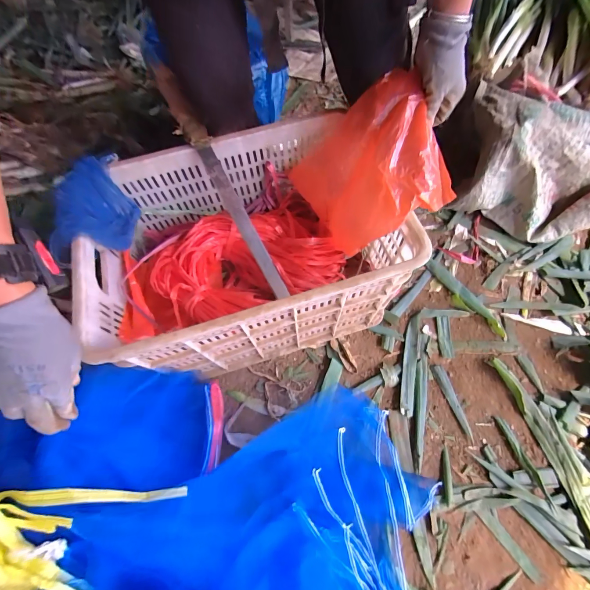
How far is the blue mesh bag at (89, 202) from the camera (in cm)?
52.7
